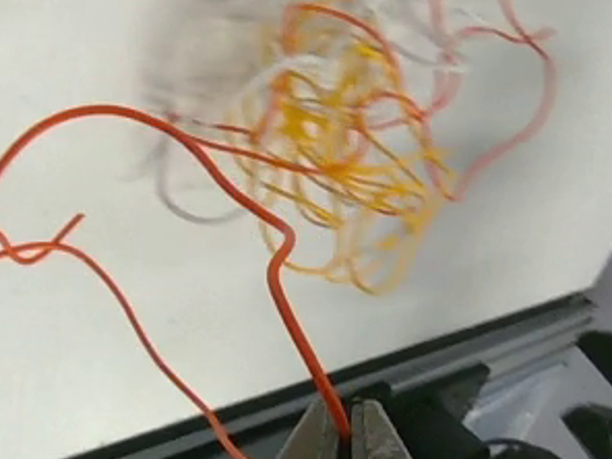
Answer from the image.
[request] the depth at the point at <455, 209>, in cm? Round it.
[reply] 48 centimetres.
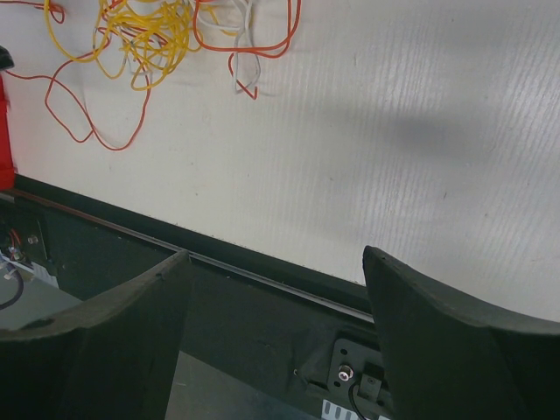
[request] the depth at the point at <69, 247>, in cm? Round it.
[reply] 44 centimetres.
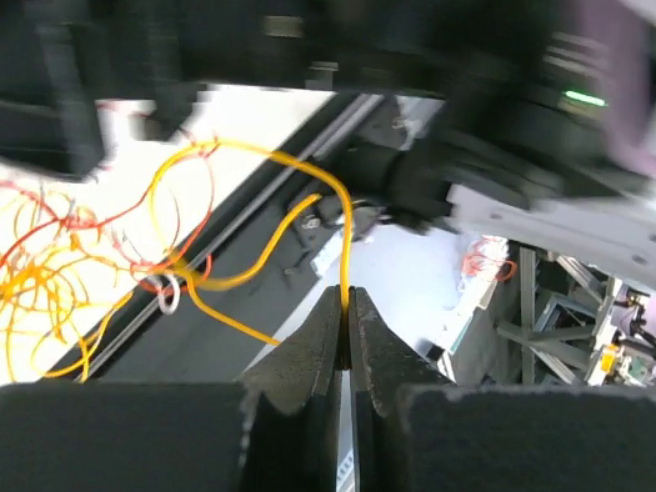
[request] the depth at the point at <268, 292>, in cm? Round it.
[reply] 50 centimetres.
